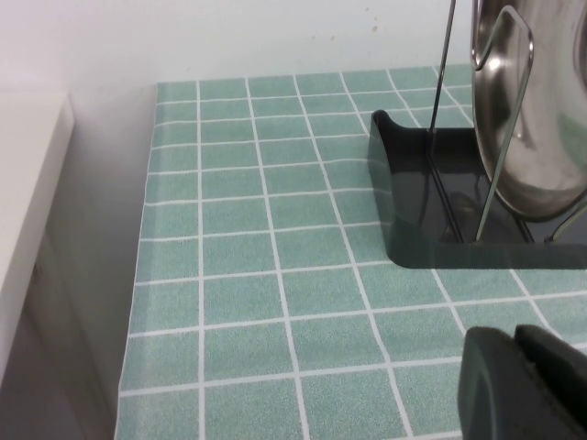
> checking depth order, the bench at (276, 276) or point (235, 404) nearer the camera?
Point (235, 404).
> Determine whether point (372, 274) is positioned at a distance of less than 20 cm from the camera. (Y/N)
N.
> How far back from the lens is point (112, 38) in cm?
56.7 cm.
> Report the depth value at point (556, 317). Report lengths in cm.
33.4 cm.
